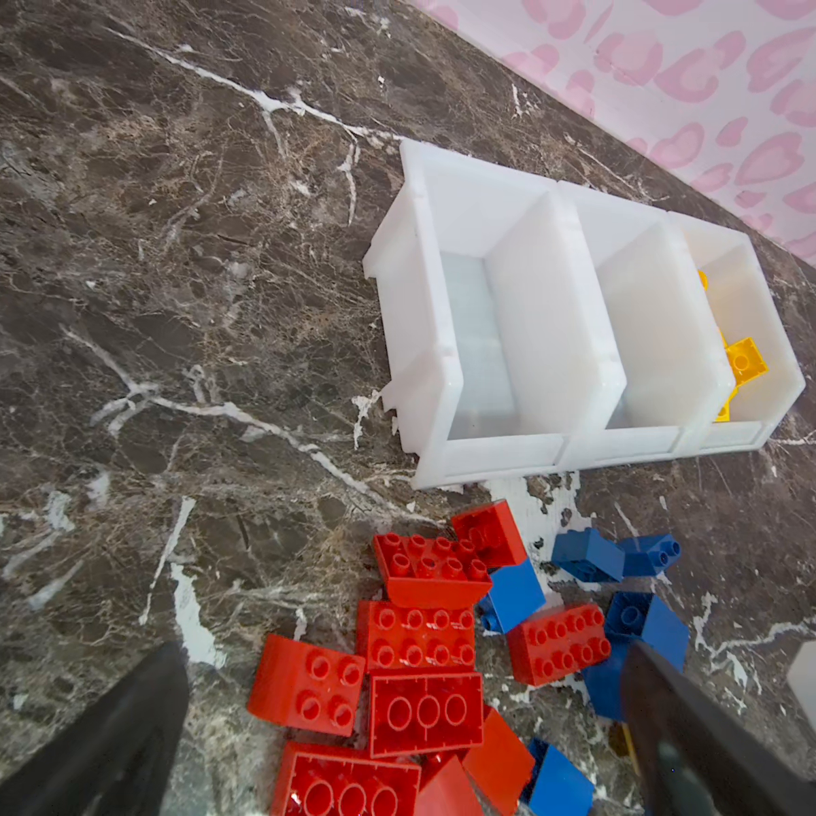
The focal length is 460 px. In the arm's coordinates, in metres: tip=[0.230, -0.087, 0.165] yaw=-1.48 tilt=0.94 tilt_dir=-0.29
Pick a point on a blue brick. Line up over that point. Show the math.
Blue brick: at (559, 789)
Going straight down, the gripper lands at: (258, 628)
Offset right in the picture ≈ 0.168 m
Offset up in the picture ≈ -0.080 m
Picture right, in the arm's axes = (cos(yaw), sin(yaw)) = (cos(-1.48), sin(-1.48)) = (0.091, -0.996)
Picture up, in the arm's axes = (-sin(yaw), cos(yaw)) = (0.996, 0.091)
Move = offset right × picture right + offset up × picture up = 0.168 × (0.091, -0.996) + (-0.080) × (0.996, 0.091) = (-0.064, -0.175) m
New position = tip + move = (0.230, -0.087) + (-0.064, -0.175) = (0.166, -0.262) m
Length of the move = √((-0.064)² + (-0.175)²) = 0.186 m
Lined up before the move (within 0.02 m)? 0.186 ≥ 0.02, so no
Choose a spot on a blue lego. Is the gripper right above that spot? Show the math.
Blue lego: at (513, 599)
Going straight down, the gripper lands at: (258, 628)
Offset right in the picture ≈ 0.146 m
Offset up in the picture ≈ 0.012 m
Picture right, in the arm's axes = (cos(yaw), sin(yaw)) = (cos(-1.48), sin(-1.48)) = (0.091, -0.996)
Picture up, in the arm's axes = (-sin(yaw), cos(yaw)) = (0.996, 0.091)
Move = offset right × picture right + offset up × picture up = 0.146 × (0.091, -0.996) + 0.012 × (0.996, 0.091) = (0.025, -0.144) m
New position = tip + move = (0.230, -0.087) + (0.025, -0.144) = (0.255, -0.231) m
Length of the move = √(0.025² + (-0.144)²) = 0.146 m
Lined up (within 0.02 m)? 0.146 ≥ 0.02, so no
